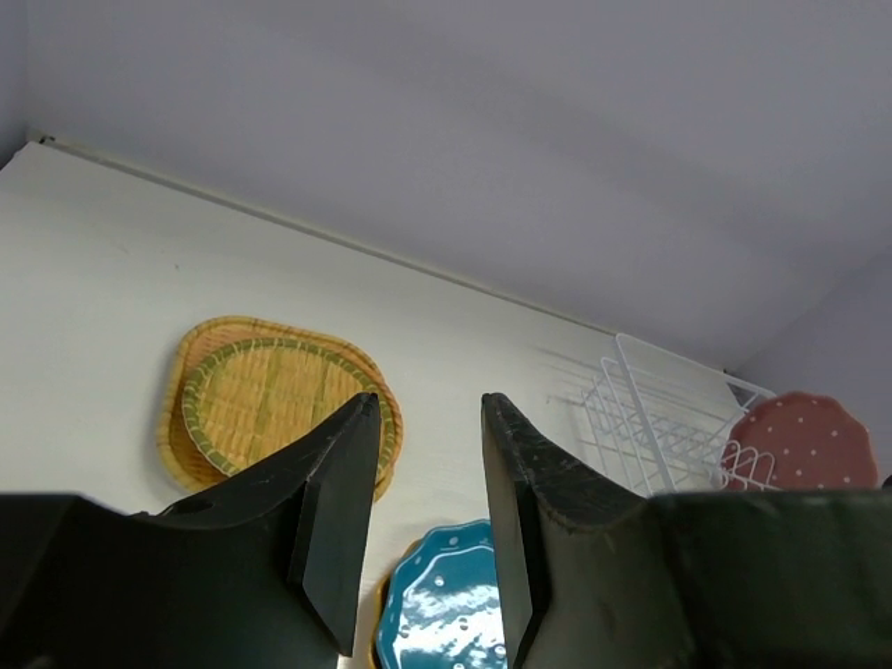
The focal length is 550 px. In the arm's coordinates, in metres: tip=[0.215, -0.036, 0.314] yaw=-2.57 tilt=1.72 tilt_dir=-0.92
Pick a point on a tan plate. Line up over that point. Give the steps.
Tan plate: pixel (187, 466)
Where the gripper would land: below the image
Gap right in the image: about -0.071 m
Gap up in the image: about 0.139 m
Image right, in the arm's axes = (cos(yaw), sin(yaw)) = (cos(-2.57), sin(-2.57)) = (-0.841, -0.541)
Image up, in the arm's axes = (-sin(yaw), cos(yaw)) = (0.541, -0.841)
Move = gap right * image right + gap up * image up = -0.071 * (-0.841, -0.541) + 0.139 * (0.541, -0.841) = (0.135, -0.078) m
Goal = tip + move = (0.215, -0.036) + (0.135, -0.078) = (0.350, -0.114) m
Length of the move = sqrt(0.135^2 + (-0.078)^2) = 0.156 m
Already lined up (within 0.02 m)? 0.156 >= 0.02, so no
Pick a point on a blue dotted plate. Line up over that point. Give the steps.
Blue dotted plate: pixel (441, 619)
Where the gripper would land: below the image
Gap right in the image: about 0.137 m
Gap up in the image: about 0.067 m
Image right, in the arm's axes = (cos(yaw), sin(yaw)) = (cos(-2.57), sin(-2.57)) = (-0.841, -0.541)
Image up, in the arm's axes = (-sin(yaw), cos(yaw)) = (0.541, -0.841)
Move = gap right * image right + gap up * image up = 0.137 * (-0.841, -0.541) + 0.067 * (0.541, -0.841) = (-0.079, -0.130) m
Goal = tip + move = (0.215, -0.036) + (-0.079, -0.130) = (0.136, -0.166) m
Length of the move = sqrt((-0.079)^2 + (-0.130)^2) = 0.152 m
Already lined up (within 0.02 m)? 0.152 >= 0.02, so no
